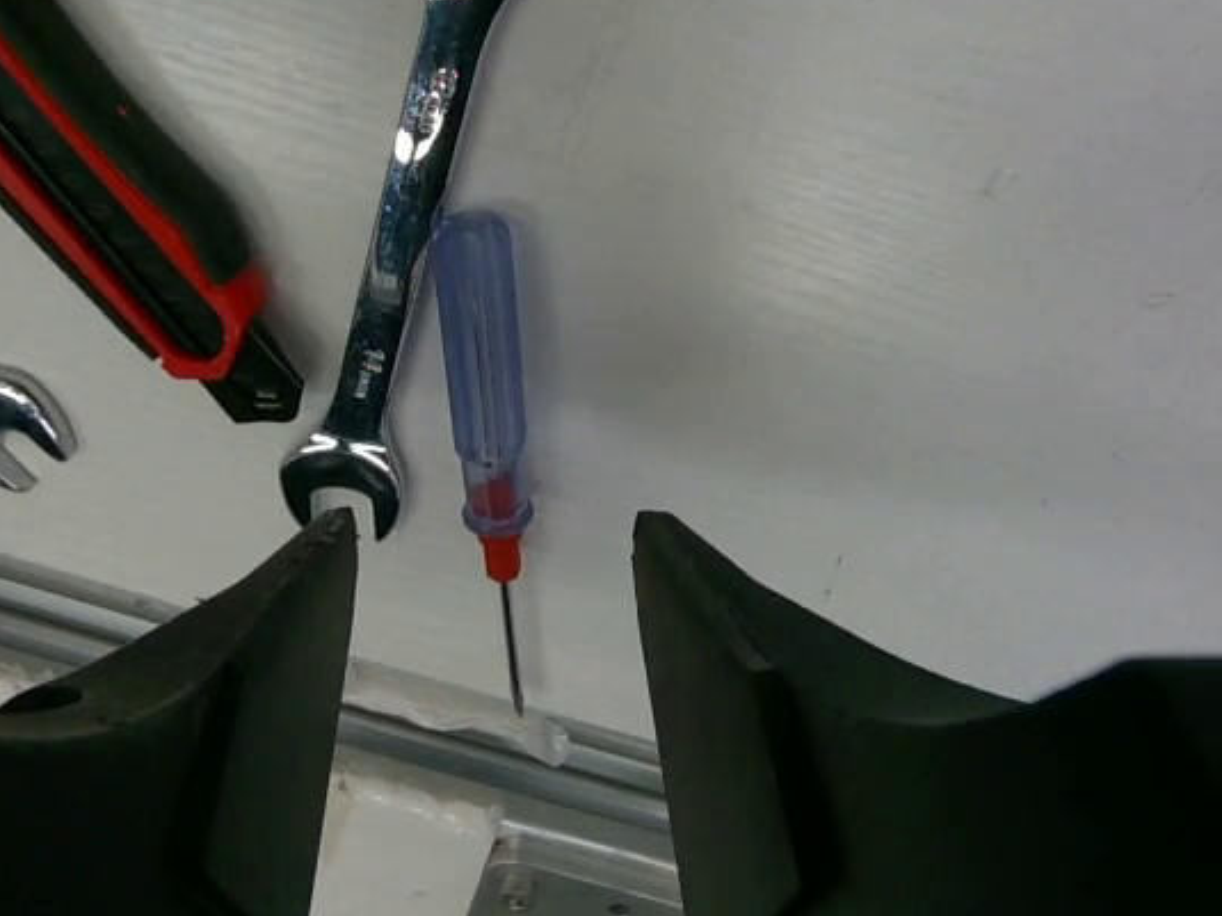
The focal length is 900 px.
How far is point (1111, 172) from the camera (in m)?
0.15
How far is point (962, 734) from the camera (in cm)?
4.3
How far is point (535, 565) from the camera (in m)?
0.21
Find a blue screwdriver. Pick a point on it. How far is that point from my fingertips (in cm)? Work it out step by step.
Where the fingertips would meet: at (490, 536), depth ≈ 14.9 cm
Blue screwdriver: at (480, 355), depth ≈ 17.8 cm
Forward = object depth - fingertip depth = 17.8 - 14.9 = 2.9 cm
Right of the fingertips ≈ -0.2 cm
Down from the fingertips ≈ -3.1 cm
Total distance = sqrt(forward^2 + right^2 + down^2) = sqrt(2.9^2 + (-0.2)^2 + (-3.1)^2) = 4.2 cm
